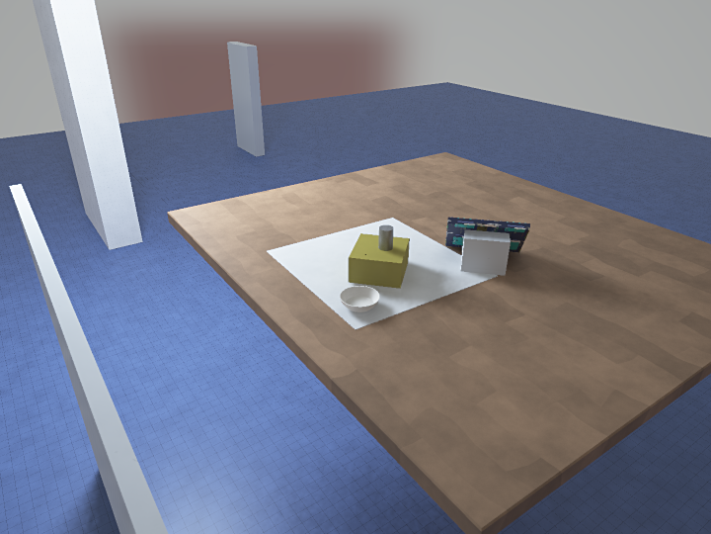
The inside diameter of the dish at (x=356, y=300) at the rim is 6.5 cm.
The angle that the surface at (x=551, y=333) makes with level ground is 0 degrees.
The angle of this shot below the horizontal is 28 degrees.
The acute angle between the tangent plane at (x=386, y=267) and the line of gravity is 1 degree.
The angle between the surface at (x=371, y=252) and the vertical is 90 degrees.
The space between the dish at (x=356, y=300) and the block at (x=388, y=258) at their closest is 3.7 cm.
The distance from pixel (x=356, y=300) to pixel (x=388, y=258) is 9.7 cm.
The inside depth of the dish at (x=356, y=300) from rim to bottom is 1.5 cm.
